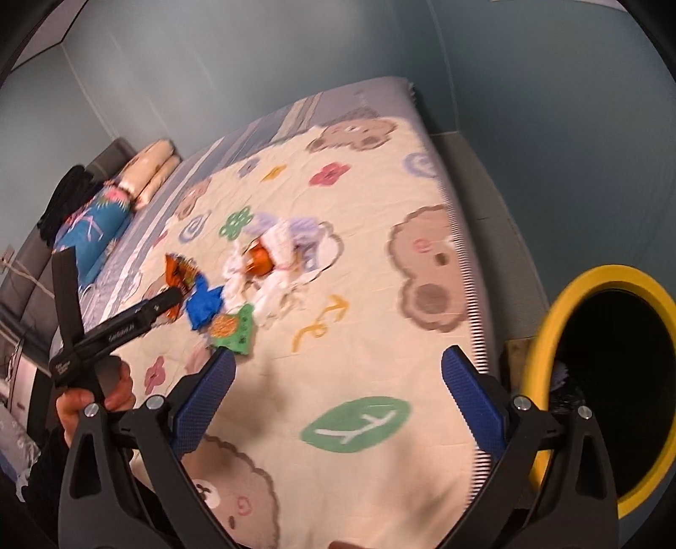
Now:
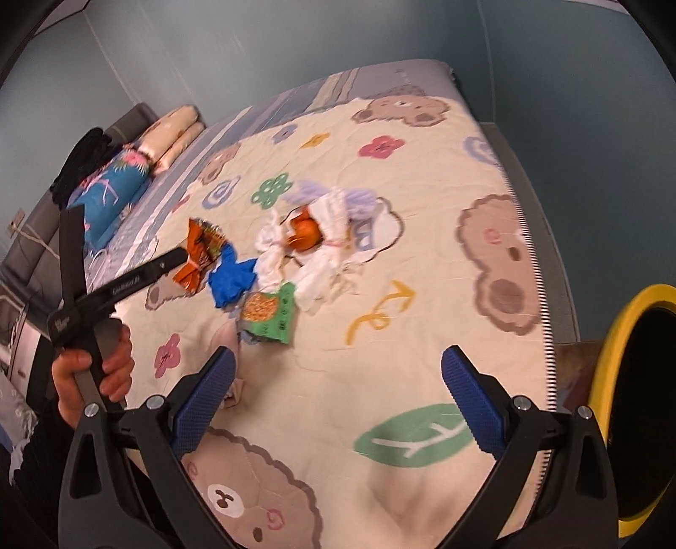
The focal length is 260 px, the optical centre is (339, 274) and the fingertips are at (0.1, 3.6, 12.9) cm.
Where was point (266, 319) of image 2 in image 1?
[228, 335]
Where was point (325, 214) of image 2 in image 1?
[274, 243]
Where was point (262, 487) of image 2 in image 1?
[231, 478]
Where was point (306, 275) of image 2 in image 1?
[261, 297]
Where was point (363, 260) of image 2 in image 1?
[308, 279]
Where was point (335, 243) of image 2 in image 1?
[283, 267]
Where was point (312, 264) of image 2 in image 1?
[265, 287]
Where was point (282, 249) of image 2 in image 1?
[243, 276]
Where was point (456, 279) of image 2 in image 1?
[384, 288]
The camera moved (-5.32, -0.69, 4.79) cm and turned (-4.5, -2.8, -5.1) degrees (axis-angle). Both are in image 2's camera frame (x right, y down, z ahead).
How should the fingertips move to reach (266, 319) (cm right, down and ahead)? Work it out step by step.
Same point in image 1: (228, 335)
Lens distortion: too large to triangulate
Depth ≈ 26.4 cm
Right of the camera ≈ -7.7 cm
Down from the camera ≈ 4.8 cm
From the fingertips = (right, down, depth) - fingertips = (-7.7, 4.8, 26.4) - (0.1, 3.6, 12.9) = (-7.8, 1.2, 13.5) cm
Between the fingers? no
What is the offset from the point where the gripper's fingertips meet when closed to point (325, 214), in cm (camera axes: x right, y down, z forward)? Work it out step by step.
Same point in image 1: (274, 243)
Lens distortion: small
With the camera's turn undone = (274, 243) rotated by (4.5, 2.8, 5.1) degrees = (290, 217)
Shift in x = 290 - 325 = -35 px
Pixels from centre = 290 - 339 = -49 px
Depth = (focal length × move right - pixels from centre × move ahead) / shift = (260 × (-5.32) - (-49) × 4.79) / (-35) = (-1383.2 - (-234.71)) / (-35) = -1148.49 / (-35) = 32.8 cm
Right of the camera = (x - centre x) × depth / focal length = (325 - 339) × 32.8 / 260 = -1.8 cm
Down from the camera = (y - centre y) × depth / focal length = (214 - 274) × 32.8 / 260 = -7.6 cm
From the fingertips = (right, down, depth) - fingertips = (-1.8, -7.6, 32.8) - (0.1, 3.6, 12.9) = (-1.9, -11.2, 19.9) cm
Between the fingers? no
